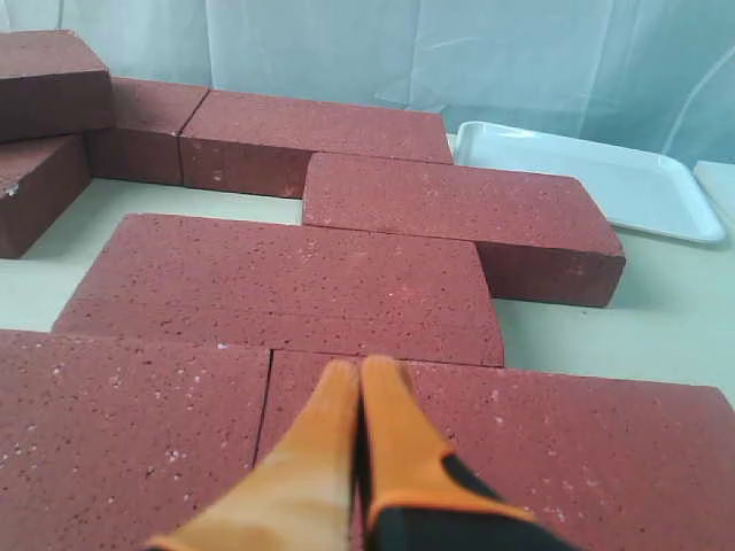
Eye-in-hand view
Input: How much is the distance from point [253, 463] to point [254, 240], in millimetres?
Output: 163 millimetres
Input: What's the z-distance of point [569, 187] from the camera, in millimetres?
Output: 478 millimetres
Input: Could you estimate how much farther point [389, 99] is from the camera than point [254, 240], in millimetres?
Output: 318 millimetres
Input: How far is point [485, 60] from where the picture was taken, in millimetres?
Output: 652 millimetres
